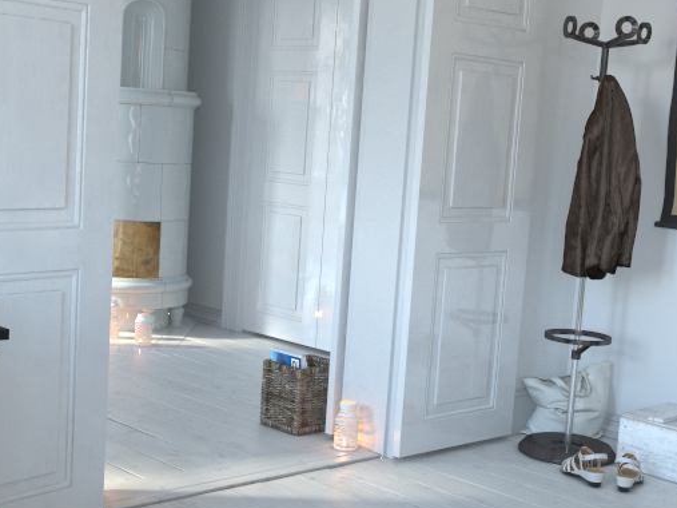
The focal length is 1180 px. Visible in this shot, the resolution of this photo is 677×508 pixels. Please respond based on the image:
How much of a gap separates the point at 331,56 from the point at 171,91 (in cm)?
91

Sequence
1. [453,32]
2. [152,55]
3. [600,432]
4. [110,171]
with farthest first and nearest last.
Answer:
[152,55] → [600,432] → [453,32] → [110,171]

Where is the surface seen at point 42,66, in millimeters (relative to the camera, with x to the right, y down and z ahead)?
(-775, -490, 3082)

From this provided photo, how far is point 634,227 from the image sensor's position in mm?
4425

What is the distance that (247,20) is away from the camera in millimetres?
6666

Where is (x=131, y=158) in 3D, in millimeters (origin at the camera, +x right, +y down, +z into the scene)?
(-1119, -515, 6374)

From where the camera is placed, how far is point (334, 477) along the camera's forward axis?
4.09 metres

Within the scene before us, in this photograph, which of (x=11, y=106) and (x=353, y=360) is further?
(x=353, y=360)

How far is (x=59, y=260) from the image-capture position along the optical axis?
320cm

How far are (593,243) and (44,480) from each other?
2209mm

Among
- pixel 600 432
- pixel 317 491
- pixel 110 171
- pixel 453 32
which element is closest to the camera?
pixel 110 171

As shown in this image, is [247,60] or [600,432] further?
[247,60]

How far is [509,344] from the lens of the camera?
4701mm

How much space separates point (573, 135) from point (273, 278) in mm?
2185

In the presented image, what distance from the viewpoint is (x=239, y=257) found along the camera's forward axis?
6.78 metres

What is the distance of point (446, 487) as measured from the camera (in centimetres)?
408

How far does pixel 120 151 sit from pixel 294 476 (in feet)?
9.31

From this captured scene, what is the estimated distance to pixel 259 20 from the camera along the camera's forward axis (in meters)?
6.60

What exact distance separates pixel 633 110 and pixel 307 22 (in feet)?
6.81

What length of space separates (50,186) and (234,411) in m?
2.00

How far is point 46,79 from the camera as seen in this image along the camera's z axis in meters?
3.10

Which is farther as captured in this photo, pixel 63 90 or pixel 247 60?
pixel 247 60

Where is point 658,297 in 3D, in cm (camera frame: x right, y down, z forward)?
(129, 18, 484)
